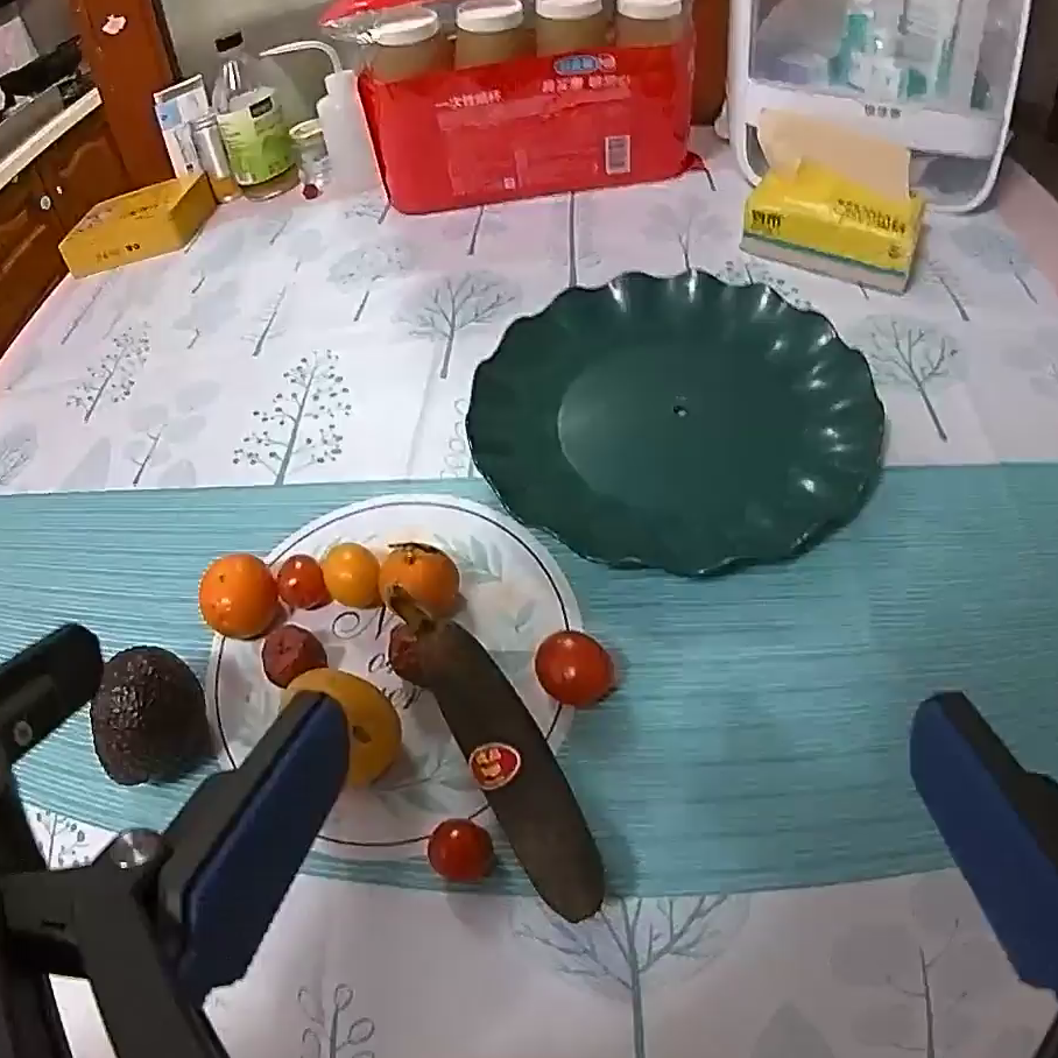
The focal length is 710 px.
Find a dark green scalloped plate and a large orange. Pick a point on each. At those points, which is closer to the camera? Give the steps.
Dark green scalloped plate: pixel (688, 425), depth ≈ 41.4 cm
Large orange: pixel (234, 589), depth ≈ 32.0 cm
Depths: 32.0 < 41.4
Closer: large orange
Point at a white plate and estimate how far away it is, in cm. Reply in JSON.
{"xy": [520, 599], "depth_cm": 35.2}
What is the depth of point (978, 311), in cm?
49.4
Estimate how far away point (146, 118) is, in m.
0.646
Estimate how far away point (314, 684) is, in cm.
27.2
